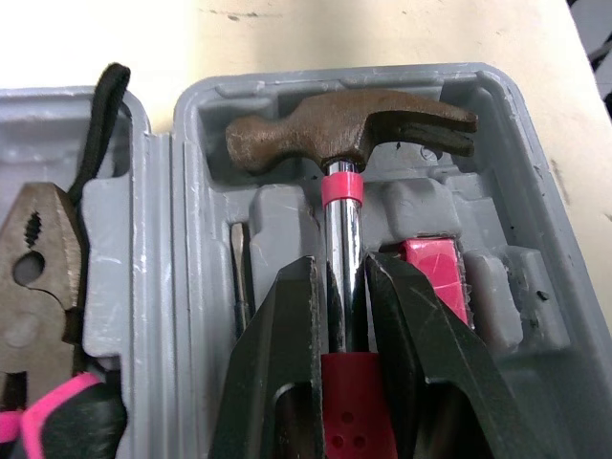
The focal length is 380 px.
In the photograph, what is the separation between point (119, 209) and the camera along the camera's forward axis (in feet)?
0.36

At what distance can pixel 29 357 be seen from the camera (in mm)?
94

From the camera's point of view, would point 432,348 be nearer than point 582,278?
Yes

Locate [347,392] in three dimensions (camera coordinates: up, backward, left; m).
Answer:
(-0.035, -0.081, -0.008)

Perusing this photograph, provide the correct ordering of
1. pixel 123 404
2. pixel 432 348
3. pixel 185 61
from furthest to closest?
pixel 185 61 → pixel 123 404 → pixel 432 348

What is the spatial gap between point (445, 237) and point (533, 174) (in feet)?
0.12

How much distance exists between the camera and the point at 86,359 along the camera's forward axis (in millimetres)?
99

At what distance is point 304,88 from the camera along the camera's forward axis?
0.12m

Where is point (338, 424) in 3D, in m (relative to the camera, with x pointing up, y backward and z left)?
(-0.041, -0.080, -0.006)

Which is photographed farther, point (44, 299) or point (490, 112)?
point (490, 112)

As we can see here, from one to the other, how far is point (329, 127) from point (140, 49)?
90 millimetres

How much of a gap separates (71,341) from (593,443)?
14.1cm

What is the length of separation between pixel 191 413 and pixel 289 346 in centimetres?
4.8

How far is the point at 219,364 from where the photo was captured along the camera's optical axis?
0.328 feet

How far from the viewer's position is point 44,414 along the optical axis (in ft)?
0.29

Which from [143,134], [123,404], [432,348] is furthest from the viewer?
[143,134]

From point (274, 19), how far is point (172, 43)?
4.3cm

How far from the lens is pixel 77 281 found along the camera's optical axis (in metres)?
0.10

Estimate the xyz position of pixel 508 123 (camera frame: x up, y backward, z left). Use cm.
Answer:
(3.5, -12.6, -6.6)

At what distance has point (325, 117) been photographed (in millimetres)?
114

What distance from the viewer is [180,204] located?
0.364ft

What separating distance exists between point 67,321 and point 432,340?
9.3cm
